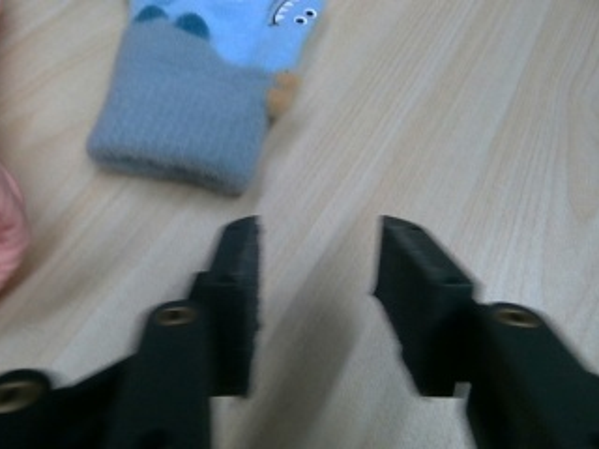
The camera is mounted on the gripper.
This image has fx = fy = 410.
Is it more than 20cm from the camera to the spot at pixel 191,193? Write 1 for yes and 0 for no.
0
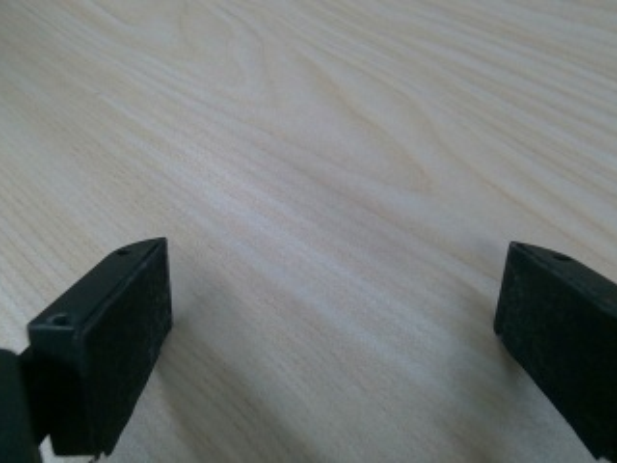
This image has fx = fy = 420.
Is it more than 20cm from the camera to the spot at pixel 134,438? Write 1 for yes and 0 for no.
0
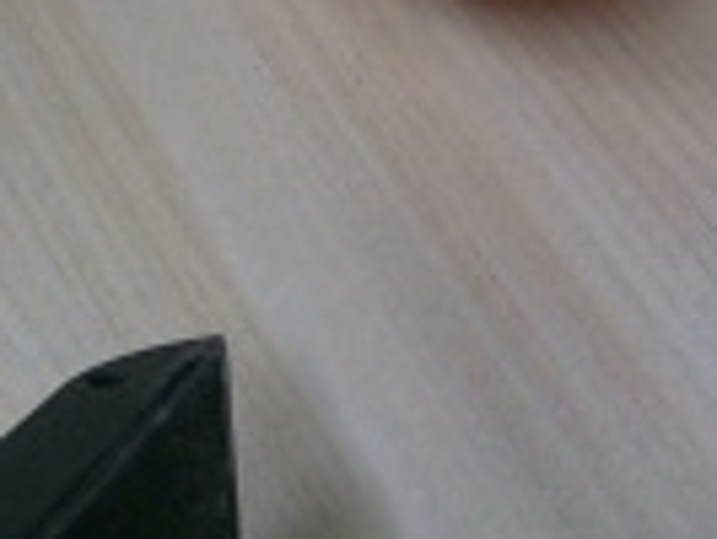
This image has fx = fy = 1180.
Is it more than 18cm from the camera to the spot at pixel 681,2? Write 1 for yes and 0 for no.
0
